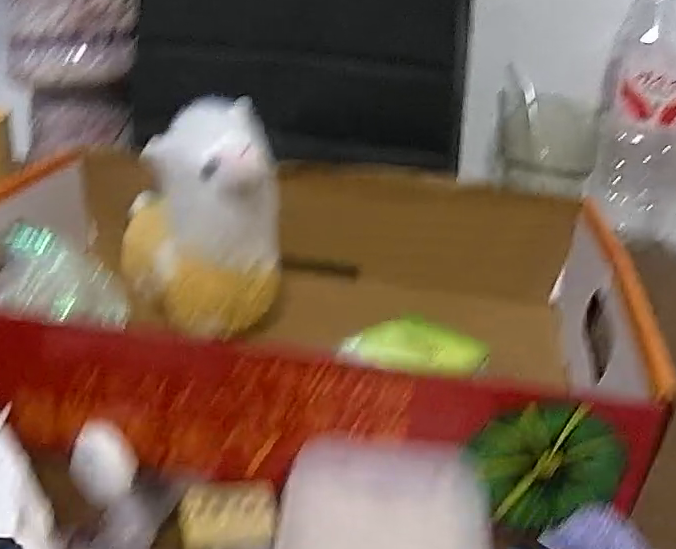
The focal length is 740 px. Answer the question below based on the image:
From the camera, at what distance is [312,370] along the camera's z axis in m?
0.24

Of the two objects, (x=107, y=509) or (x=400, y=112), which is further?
(x=400, y=112)

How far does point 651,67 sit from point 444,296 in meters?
0.26

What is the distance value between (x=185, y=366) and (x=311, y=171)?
226mm

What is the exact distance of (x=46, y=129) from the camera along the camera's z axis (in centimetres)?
61.9

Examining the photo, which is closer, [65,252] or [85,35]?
[65,252]

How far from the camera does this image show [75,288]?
0.33 m

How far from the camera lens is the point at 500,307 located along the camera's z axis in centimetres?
44.6

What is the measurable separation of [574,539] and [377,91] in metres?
0.38

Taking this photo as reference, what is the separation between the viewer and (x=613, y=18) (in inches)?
22.28

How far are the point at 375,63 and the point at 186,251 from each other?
0.785 feet

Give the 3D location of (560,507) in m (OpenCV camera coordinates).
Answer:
(0.080, 0.080, 0.246)

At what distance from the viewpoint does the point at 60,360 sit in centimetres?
25.7

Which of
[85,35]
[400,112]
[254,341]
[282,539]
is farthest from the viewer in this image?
[85,35]

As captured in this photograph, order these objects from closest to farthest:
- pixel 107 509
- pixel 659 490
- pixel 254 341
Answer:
pixel 107 509
pixel 659 490
pixel 254 341

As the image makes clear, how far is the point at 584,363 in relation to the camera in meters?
0.35

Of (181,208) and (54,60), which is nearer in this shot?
(181,208)

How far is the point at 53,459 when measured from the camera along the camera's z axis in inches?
11.11

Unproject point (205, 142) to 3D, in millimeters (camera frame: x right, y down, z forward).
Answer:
(-60, -62, 338)

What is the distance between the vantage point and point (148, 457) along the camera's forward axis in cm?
27.0

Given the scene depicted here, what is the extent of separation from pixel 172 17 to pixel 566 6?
318 millimetres

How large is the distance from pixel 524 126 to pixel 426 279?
205mm

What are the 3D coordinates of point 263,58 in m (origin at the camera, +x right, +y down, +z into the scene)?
(-0.053, -0.164, 0.544)
